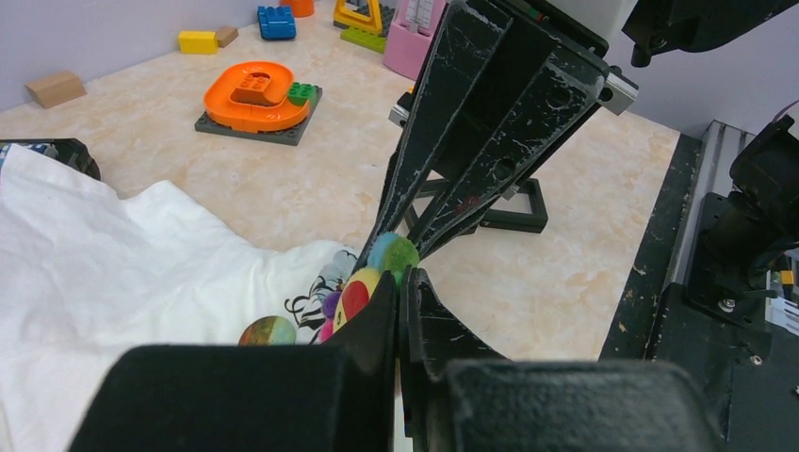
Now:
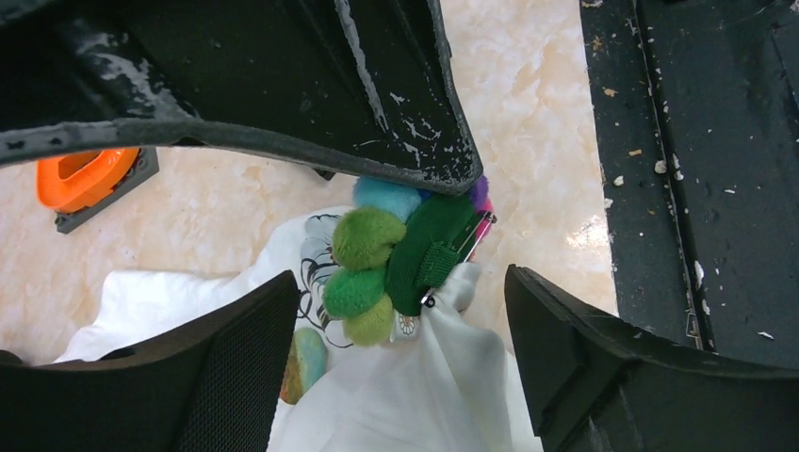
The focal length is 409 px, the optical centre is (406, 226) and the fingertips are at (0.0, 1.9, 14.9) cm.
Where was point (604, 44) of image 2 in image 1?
[633, 298]
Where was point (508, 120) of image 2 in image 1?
[554, 295]
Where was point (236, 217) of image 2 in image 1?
[334, 215]
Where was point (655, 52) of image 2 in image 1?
[663, 324]
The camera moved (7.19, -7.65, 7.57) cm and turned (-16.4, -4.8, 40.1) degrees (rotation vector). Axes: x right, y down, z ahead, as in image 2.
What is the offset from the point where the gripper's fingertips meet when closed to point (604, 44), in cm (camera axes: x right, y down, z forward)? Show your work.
Same point in image 1: (633, 298)
Lens distortion: small
Corrected for the turn = (633, 298) rotated by (16.4, 4.8, -40.1) degrees = (640, -3)
Shift in y = -3 - 44 = -47 px
Pixels from centre = -3 - 226 = -229 px
Depth = (focal length * move down - pixels from centre * move ahead) / shift = (409 * (-7.65) - (-229) * 7.57) / (-47) = (-3128.85 - (-1733.53)) / (-47) = -1395.32 / (-47) = 29.7 cm
Right of the camera ≈ 14.6 cm
Down from the camera ≈ -13.4 cm
From the fingertips = (right, down, depth) - fingertips = (14.6, -13.4, 29.7) - (0.0, 1.9, 14.9) = (14.6, -15.3, 14.8) cm
Between the fingers? no
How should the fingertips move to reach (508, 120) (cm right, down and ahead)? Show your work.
Same point in image 1: (554, 295)
Lens distortion: small
Corrected for the turn = (554, 295) rotated by (16.4, 4.8, -40.1) degrees = (566, 55)
Shift in y = 55 - 120 = -65 px
Pixels from centre = 55 - 226 = -171 px
Depth = (focal length * move down - pixels from centre * move ahead) / shift = (409 * (-7.65) - (-171) * 7.57) / (-65) = (-3128.85 - (-1294.47)) / (-65) = -1834.38 / (-65) = 28.2 cm
Right of the camera = (x - centre x) * depth / focal length = (508 - 406) * 28.2 / 409 = 7.0 cm
Down from the camera = (y - centre y) * depth / focal length = (120 - 226) * 28.2 / 409 = -7.3 cm
From the fingertips = (right, down, depth) - fingertips = (7.0, -7.3, 28.2) - (0.0, 1.9, 14.9) = (7.0, -9.2, 13.3) cm
Between the fingers? no
